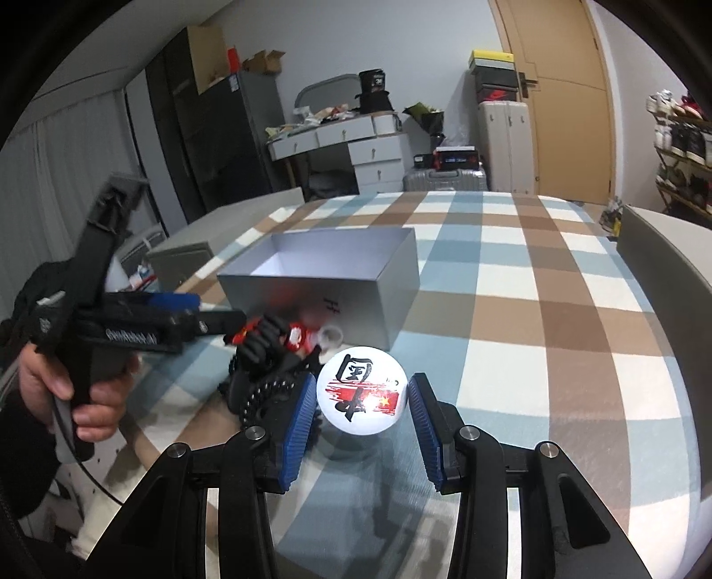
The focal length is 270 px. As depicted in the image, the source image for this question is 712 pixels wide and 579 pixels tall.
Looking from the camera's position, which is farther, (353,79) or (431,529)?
(353,79)

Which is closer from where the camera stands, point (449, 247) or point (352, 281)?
point (352, 281)

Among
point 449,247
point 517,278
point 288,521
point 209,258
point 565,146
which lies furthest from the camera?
point 565,146

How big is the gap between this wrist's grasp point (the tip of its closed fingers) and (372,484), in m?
0.061

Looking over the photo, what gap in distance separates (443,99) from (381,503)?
223.8 cm

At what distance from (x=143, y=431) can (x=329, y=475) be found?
0.191 metres

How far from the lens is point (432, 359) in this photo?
0.198m

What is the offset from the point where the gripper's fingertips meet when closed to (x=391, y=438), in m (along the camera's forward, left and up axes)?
(0.023, -0.016, -0.042)

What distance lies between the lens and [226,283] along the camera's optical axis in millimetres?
252

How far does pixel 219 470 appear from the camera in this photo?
2.45 inches

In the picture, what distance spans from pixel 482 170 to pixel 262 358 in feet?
4.984

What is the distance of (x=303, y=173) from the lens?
6.846 ft

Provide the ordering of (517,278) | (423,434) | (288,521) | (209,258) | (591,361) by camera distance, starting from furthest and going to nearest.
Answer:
(209,258)
(517,278)
(591,361)
(288,521)
(423,434)

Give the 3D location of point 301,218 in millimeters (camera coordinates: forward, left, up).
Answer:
(603, 146, 211)

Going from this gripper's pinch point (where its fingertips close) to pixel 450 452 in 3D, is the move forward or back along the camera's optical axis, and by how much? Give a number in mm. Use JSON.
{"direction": "back", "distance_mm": 58}

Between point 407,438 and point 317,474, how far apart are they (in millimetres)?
59

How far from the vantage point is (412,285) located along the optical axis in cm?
25.1

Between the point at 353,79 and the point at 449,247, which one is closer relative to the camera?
the point at 449,247

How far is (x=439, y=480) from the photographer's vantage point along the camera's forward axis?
2.61 inches

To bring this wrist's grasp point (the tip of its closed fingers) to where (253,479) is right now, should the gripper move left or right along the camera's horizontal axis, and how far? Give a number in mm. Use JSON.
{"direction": "left", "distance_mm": 30}

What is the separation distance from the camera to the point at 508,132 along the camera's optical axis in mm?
1167

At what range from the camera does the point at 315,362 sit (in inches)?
7.69

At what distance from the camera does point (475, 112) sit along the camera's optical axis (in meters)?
1.516

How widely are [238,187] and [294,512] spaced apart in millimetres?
2367

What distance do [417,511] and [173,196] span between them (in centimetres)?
324.3

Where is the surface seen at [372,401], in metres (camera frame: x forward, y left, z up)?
(0.119, -0.004, -0.042)

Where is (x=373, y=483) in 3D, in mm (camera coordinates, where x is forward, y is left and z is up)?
(130, -5, -97)
